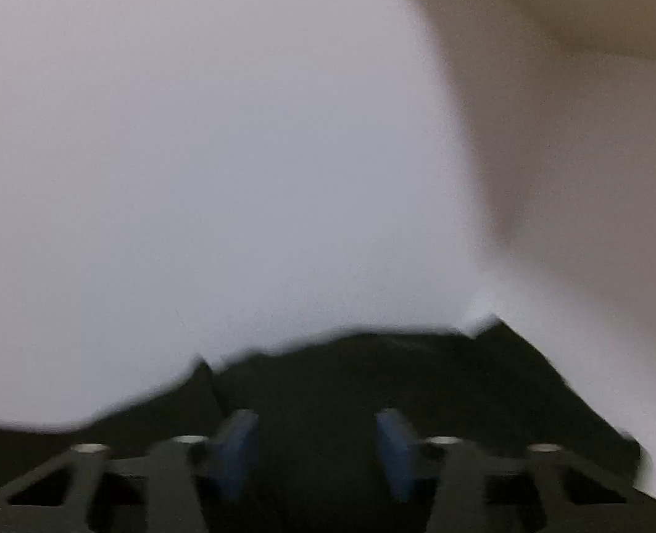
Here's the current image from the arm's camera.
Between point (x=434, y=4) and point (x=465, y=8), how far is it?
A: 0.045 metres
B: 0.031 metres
B
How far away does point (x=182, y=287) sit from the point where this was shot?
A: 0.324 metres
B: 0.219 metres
A
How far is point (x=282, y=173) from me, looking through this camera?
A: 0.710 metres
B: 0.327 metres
B
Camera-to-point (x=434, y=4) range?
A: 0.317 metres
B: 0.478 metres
A
